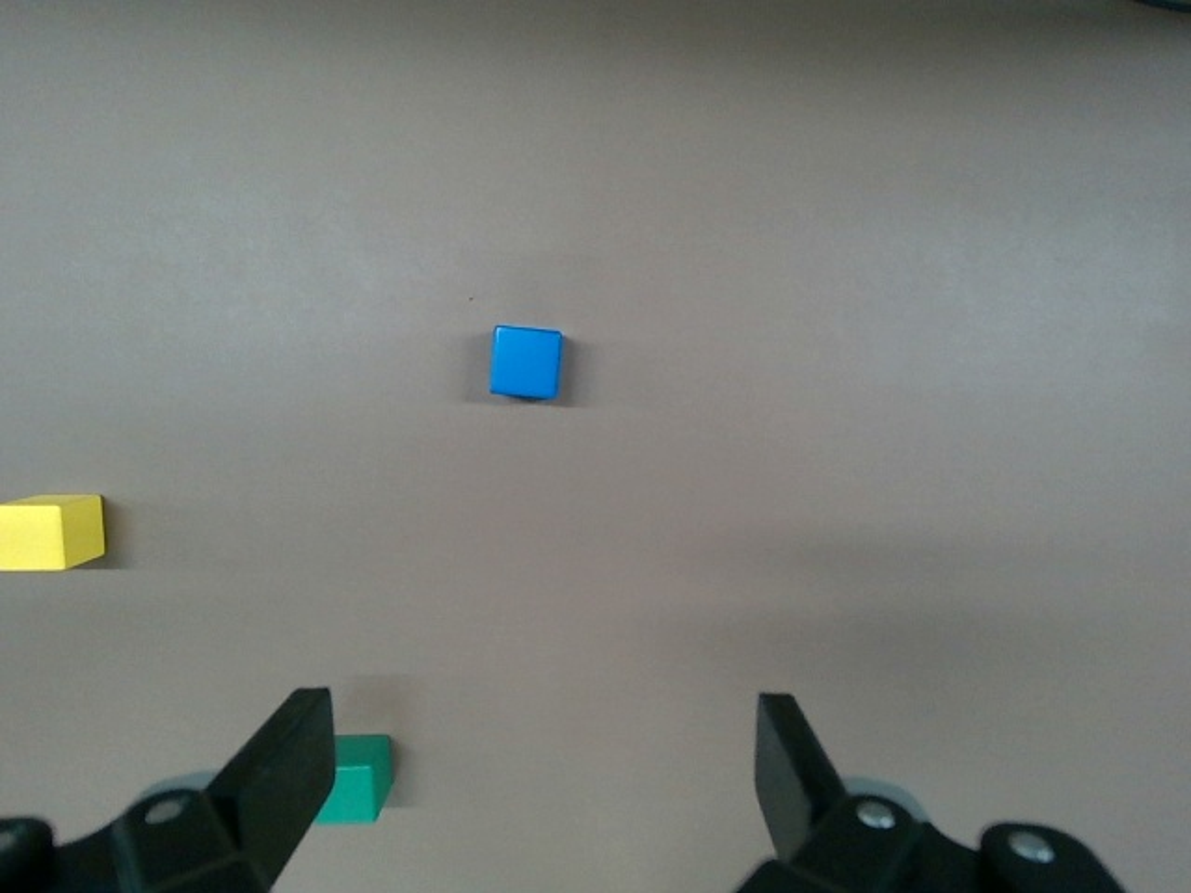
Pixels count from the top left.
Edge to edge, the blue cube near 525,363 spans 2.1 inches.
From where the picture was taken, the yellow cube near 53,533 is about 20.1 inches away.
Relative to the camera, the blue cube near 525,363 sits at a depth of 20.7 inches.
